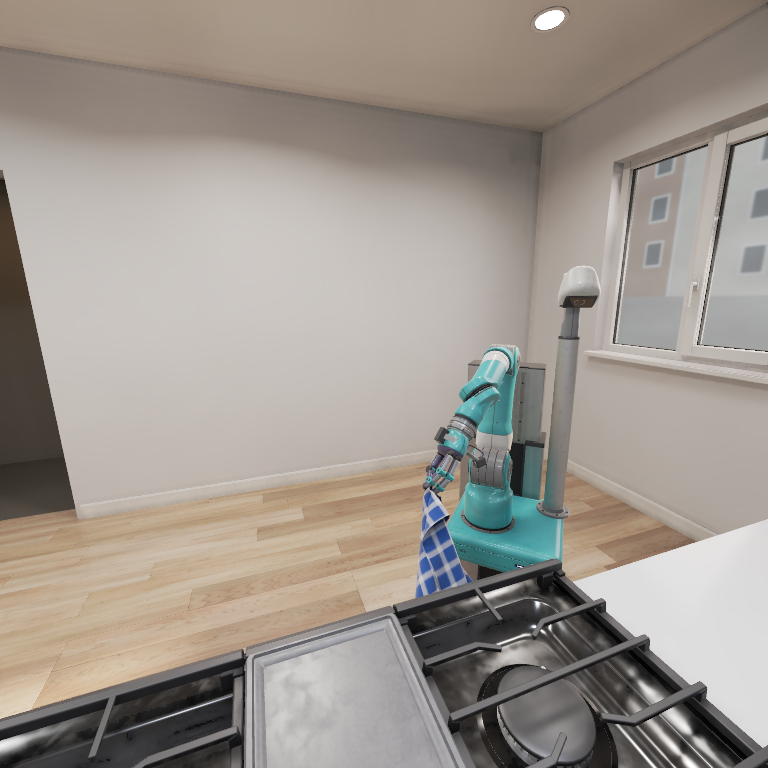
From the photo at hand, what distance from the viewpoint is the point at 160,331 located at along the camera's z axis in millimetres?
2357

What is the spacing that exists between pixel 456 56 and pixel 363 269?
50.20 inches

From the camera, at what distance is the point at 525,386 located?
3.660 feet

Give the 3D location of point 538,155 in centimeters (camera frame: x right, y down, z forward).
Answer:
(122.3, -180.9, 296.6)

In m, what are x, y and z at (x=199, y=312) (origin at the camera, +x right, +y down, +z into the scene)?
(-1.185, -0.459, 2.407)

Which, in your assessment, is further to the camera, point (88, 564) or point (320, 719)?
point (88, 564)

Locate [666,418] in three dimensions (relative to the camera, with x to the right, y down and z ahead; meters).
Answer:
(1.680, 0.205, 2.228)

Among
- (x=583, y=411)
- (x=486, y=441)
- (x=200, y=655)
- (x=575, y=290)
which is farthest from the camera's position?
(x=583, y=411)

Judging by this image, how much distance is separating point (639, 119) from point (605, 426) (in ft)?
6.282

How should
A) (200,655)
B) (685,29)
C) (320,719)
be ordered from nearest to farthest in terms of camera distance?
(320,719), (200,655), (685,29)

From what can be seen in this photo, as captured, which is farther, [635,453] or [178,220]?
[635,453]

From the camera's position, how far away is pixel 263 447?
8.924ft

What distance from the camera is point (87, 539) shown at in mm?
2211

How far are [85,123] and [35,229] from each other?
0.639m

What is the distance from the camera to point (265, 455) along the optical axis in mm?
2737

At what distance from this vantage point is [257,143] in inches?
91.41

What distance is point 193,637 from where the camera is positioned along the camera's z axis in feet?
5.102

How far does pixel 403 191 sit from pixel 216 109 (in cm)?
124.6

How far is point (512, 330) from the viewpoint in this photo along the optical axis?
10.569 ft

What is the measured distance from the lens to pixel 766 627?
0.511 meters

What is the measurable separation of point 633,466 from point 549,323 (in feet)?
4.012

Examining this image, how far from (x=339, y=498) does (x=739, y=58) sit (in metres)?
3.191

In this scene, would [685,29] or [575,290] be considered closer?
[575,290]
